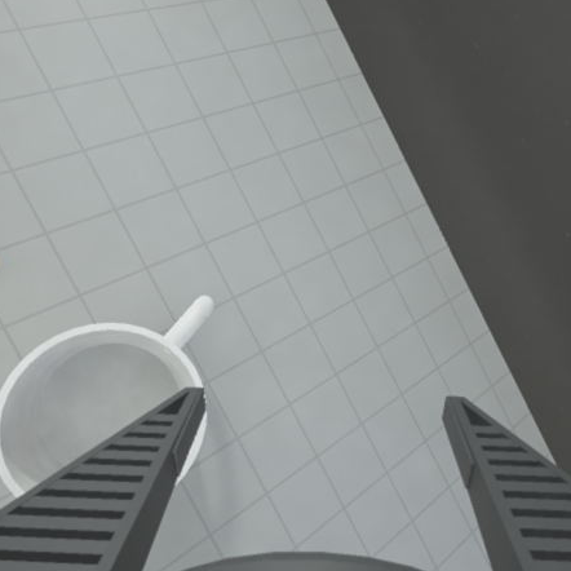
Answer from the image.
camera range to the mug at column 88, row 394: 10 inches
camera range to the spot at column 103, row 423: 10 inches
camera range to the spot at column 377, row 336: 14 inches
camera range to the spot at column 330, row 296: 13 inches
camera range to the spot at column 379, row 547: 12 inches
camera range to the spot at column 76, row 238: 11 inches
